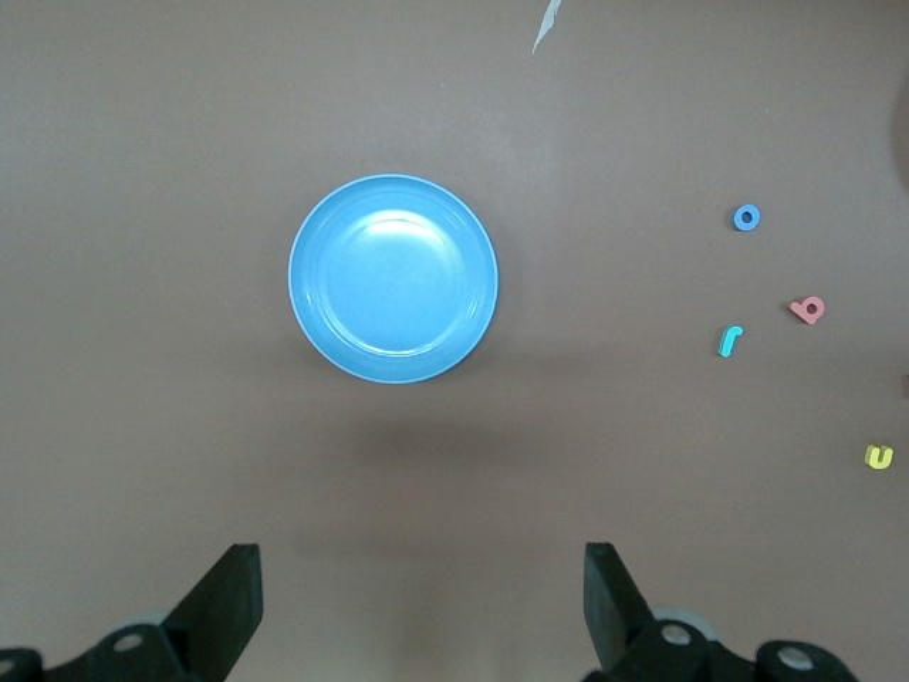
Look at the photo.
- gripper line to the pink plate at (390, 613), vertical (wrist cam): not in the image
- blue plate in frame: yes
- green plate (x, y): not in frame
